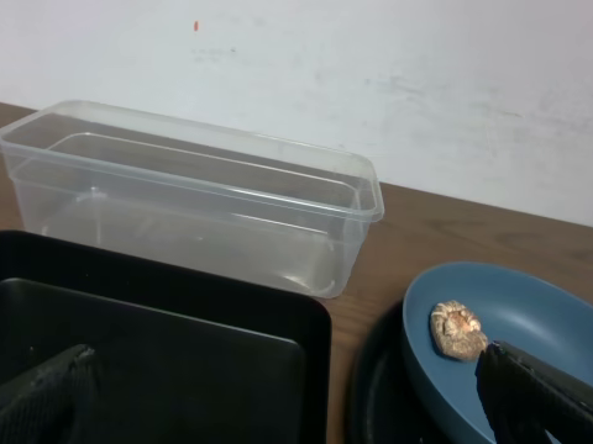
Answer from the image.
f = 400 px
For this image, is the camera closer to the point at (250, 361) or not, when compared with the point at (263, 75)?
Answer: Yes
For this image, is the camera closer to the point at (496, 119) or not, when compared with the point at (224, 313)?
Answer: No
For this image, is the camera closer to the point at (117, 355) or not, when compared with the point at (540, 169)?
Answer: Yes
